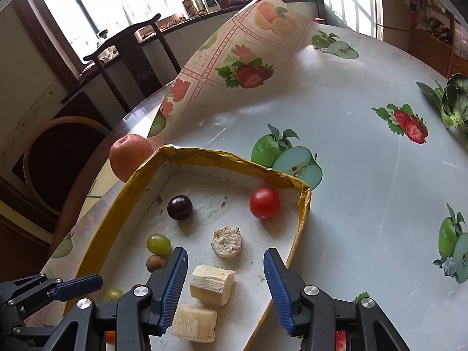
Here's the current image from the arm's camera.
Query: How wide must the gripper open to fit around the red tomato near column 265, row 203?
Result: About 0.029 metres.
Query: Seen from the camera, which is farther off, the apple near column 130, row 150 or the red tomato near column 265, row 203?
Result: The apple.
